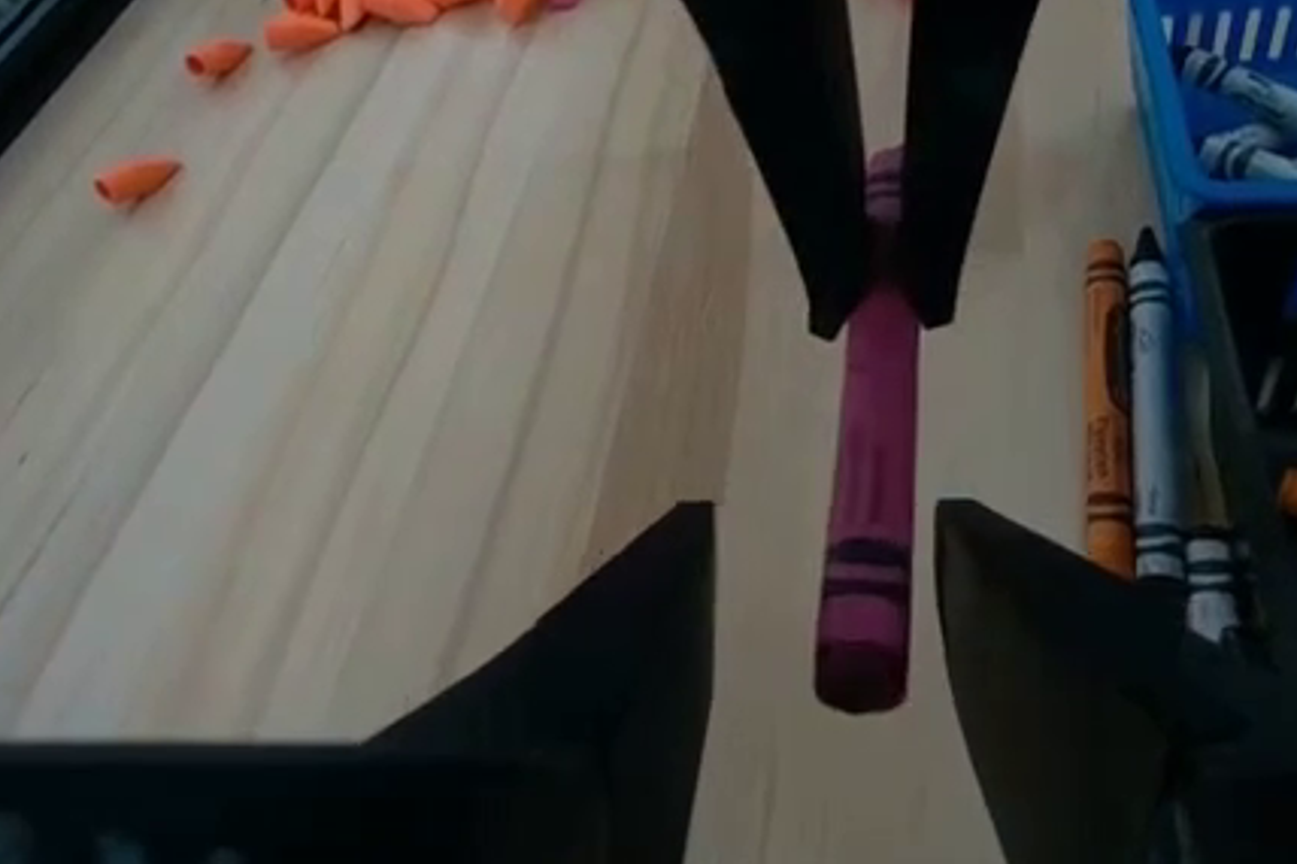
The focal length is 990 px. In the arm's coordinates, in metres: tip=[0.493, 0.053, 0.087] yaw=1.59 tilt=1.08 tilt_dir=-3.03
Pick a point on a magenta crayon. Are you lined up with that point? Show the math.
Magenta crayon: pixel (862, 525)
Going straight down, the gripper lands at: (846, 553)
Error right in the image ≈ 0.003 m
Error up in the image ≈ -0.008 m (measured in the arm's xy plane; from this camera angle, the point appears above the landing spot)
Image right, in the arm's axes = (cos(yaw), sin(yaw)) = (cos(1.59), sin(1.59)) = (-0.019, 1.000)
Image up, in the arm's axes = (-sin(yaw), cos(yaw)) = (-1.000, -0.019)
Move = error right * image right + error up * image up = 0.003 * (-0.019, 1.000) + (-0.008) * (-1.000, -0.019) = (0.008, 0.003) m
New position = tip + move = (0.493, 0.053) + (0.008, 0.003) = (0.501, 0.056) m
Length of the move = sqrt(0.008^2 + 0.003^2) = 0.009 m
Lined up (within 0.02 m)? 0.009 < 0.02, so yes
